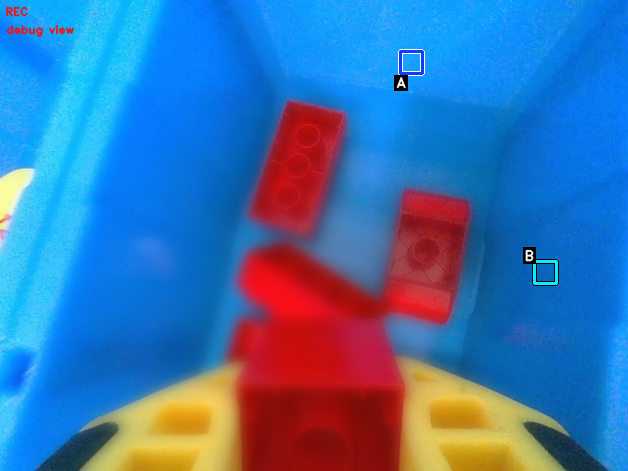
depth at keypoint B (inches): 5.1
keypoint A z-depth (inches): 7.2
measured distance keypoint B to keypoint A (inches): 4.5
